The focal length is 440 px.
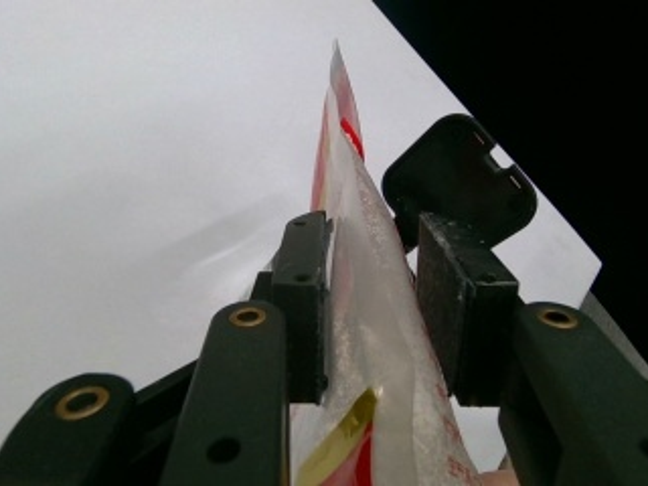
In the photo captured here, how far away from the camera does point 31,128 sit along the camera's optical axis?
0.942 ft

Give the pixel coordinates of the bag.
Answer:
[357,203]

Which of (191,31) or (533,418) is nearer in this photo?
(533,418)

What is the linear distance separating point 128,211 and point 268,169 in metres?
0.116

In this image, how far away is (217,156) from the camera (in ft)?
1.130

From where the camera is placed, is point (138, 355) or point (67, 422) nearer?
point (67, 422)

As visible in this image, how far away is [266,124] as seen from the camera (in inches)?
15.07

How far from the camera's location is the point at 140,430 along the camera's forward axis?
0.206 feet

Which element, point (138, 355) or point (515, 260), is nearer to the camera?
point (138, 355)

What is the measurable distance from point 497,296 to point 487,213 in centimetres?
17.0

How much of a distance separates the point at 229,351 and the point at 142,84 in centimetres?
33.5

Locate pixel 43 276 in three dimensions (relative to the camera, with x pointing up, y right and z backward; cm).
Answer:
(-1.9, -16.0, -25.1)

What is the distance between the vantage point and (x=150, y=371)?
25.5 cm

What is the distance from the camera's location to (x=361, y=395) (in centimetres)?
7.8

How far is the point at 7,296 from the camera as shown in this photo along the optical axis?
23.8 cm

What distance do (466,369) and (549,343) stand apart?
20 millimetres

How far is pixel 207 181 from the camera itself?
0.330 metres

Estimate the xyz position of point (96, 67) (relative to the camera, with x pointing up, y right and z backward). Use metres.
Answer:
(0.131, -0.170, -0.330)
